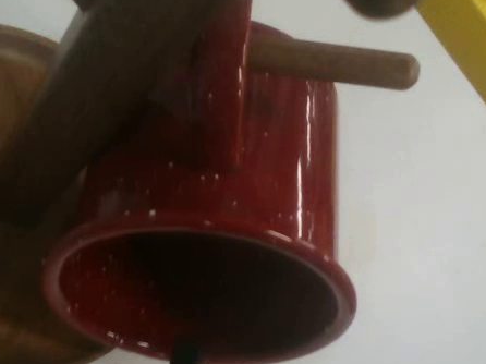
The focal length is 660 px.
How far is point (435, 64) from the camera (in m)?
0.472
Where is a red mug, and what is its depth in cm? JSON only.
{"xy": [201, 243], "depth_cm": 27.8}
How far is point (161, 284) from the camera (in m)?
0.266
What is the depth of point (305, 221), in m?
0.192
